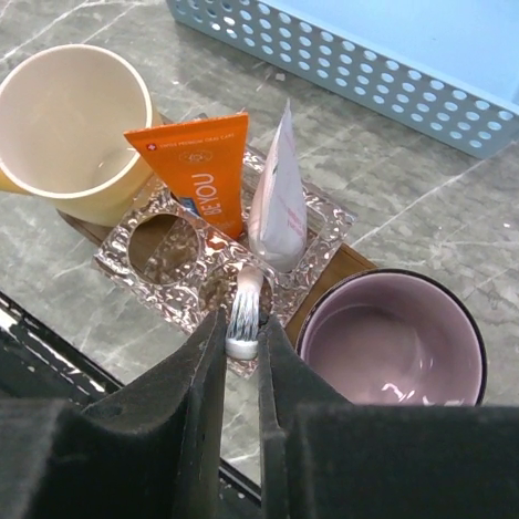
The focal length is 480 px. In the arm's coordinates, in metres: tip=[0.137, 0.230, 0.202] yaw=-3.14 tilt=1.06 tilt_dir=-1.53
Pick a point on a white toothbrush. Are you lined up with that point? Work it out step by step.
White toothbrush: pixel (242, 313)
Spot straight below the gripper: (242, 323)
Error right in the image: about 0.002 m
Error up in the image: about 0.002 m
Image right, in the arm's axes = (cos(yaw), sin(yaw)) = (cos(-3.14), sin(-3.14)) = (-1.000, -0.002)
Image up, in the arm's axes = (-sin(yaw), cos(yaw)) = (0.002, -1.000)
Move = error right * image right + error up * image up = 0.002 * (-1.000, -0.002) + 0.002 * (0.002, -1.000) = (-0.002, -0.002) m
New position = tip + move = (0.137, 0.230) + (-0.002, -0.002) = (0.135, 0.228) m
Distance to move = sqrt((-0.002)^2 + (-0.002)^2) = 0.003 m
Lined up (within 0.02 m)? 0.003 < 0.02, so yes
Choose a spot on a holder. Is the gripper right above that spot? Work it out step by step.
Holder: pixel (215, 287)
Spot straight below the gripper: (242, 323)
Error right in the image: about -0.024 m
Error up in the image: about 0.023 m
Image right, in the arm's axes = (cos(yaw), sin(yaw)) = (cos(-3.14), sin(-3.14)) = (-1.000, -0.002)
Image up, in the arm's axes = (-sin(yaw), cos(yaw)) = (0.002, -1.000)
Move = error right * image right + error up * image up = -0.024 * (-1.000, -0.002) + 0.023 * (0.002, -1.000) = (0.024, -0.023) m
New position = tip + move = (0.137, 0.230) + (0.024, -0.023) = (0.161, 0.207) m
Distance to move = sqrt(0.024^2 + (-0.023)^2) = 0.033 m
Lined up (within 0.02 m)? 0.033 >= 0.02, so no
